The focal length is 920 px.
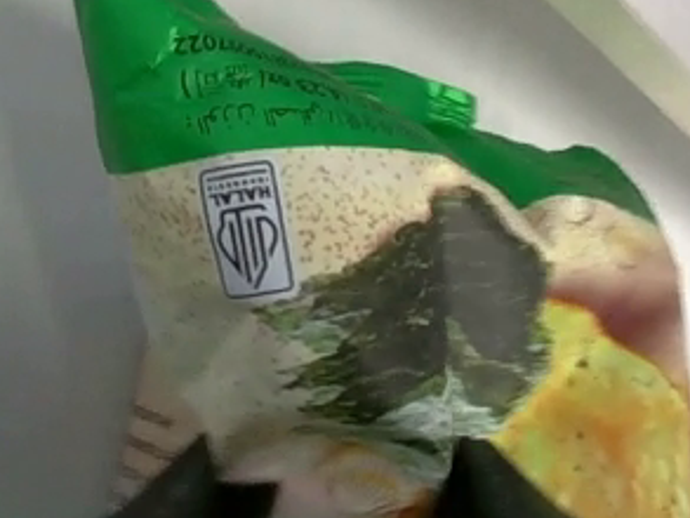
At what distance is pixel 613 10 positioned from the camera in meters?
0.22

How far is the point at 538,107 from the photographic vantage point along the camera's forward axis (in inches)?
12.44

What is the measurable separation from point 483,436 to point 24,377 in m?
0.09

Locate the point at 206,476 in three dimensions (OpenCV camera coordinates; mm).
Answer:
(-19, 30, 124)

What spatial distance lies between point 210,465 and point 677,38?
180 mm

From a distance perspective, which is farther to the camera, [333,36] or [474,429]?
[333,36]

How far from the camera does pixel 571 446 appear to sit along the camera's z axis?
0.14m

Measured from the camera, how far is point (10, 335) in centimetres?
16.3

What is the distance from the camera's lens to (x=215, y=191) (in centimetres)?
11.2

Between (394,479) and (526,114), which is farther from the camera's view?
(526,114)

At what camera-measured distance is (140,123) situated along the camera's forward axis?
4.45 inches

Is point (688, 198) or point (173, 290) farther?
point (688, 198)

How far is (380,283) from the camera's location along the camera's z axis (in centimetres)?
11.3

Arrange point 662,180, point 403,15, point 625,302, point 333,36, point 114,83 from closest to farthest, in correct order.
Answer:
point 114,83 < point 625,302 < point 333,36 < point 403,15 < point 662,180

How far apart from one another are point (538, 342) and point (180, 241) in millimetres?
50

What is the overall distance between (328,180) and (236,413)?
31mm

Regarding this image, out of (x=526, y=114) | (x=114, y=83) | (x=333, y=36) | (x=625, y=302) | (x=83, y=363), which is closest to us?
(x=114, y=83)

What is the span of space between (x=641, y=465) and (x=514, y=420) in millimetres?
32

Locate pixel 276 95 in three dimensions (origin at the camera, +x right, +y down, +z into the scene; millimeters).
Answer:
(-8, -20, 114)

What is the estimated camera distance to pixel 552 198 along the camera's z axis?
14.7 cm

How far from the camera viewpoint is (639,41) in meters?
0.24

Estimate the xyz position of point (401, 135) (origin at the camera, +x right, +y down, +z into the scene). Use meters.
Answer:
(0.007, -0.016, 0.119)

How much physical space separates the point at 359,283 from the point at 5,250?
81 millimetres
